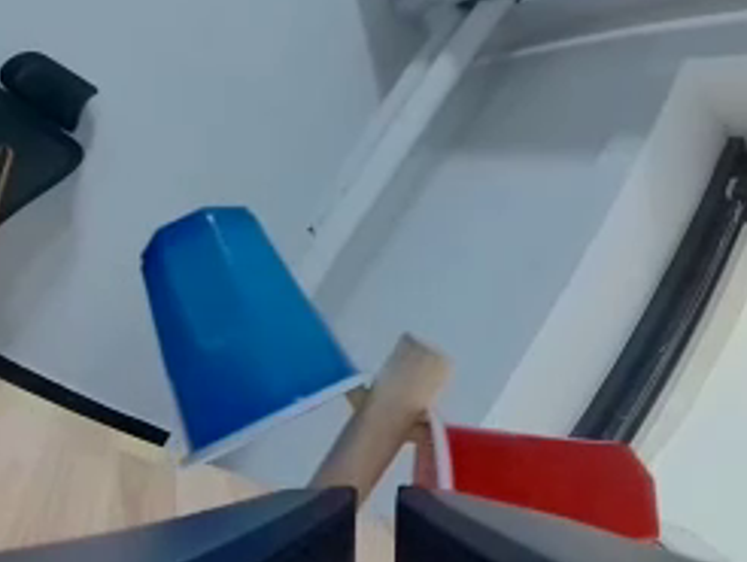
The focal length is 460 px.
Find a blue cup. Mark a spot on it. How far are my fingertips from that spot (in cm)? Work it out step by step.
Where the fingertips would meet: at (348, 478), depth ≈ 10.7 cm
Blue cup: at (253, 353), depth ≈ 13.0 cm
Forward = object depth − fingertip depth = 13.0 − 10.7 = 2.3 cm
Right of the fingertips ≈ -2.9 cm
Down from the fingertips ≈ -2.6 cm
Total distance = √(forward² + right² + down²) = √(2.3² + (-2.9)² + (-2.6)²) = 4.5 cm
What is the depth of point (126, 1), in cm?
126.0
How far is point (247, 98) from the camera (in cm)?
149.7
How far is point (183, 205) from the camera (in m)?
1.484
